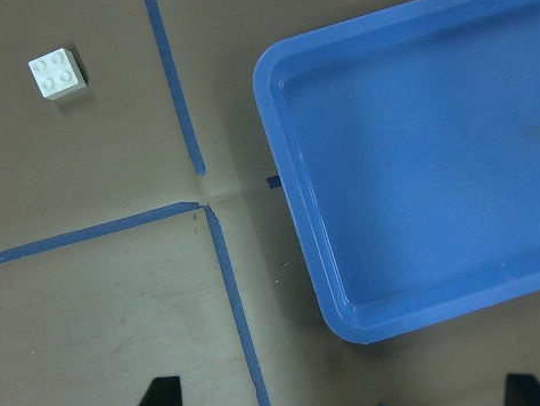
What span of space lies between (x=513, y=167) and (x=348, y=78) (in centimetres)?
17.1

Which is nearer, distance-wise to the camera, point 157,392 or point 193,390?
point 157,392

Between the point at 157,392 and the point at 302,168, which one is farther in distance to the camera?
the point at 302,168

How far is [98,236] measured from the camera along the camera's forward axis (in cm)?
48.0

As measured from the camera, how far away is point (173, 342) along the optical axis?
1.592 feet

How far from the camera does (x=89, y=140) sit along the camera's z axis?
474 millimetres

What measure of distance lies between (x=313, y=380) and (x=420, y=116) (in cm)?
25.8

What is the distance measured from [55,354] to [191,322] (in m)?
0.12

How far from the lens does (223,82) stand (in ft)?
1.53

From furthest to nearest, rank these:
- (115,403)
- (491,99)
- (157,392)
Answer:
1. (115,403)
2. (491,99)
3. (157,392)

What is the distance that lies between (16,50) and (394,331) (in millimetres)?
408

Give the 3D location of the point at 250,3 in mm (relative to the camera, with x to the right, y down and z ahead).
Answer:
(-17, -175, 461)

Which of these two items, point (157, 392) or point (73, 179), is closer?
point (157, 392)

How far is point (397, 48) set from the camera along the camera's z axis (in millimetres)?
459

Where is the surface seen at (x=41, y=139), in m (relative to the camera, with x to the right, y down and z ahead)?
(-0.200, -0.056, 0.475)

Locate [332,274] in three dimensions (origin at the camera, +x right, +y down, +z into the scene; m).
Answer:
(0.056, 0.064, 0.471)

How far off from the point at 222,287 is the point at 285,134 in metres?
0.15

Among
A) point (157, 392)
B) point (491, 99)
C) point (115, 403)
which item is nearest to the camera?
point (157, 392)

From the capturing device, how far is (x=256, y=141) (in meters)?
0.47

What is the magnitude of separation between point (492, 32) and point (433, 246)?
200 mm

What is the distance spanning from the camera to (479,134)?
1.518ft

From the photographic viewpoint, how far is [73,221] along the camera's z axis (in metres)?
0.48

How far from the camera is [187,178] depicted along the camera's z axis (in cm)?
47.4
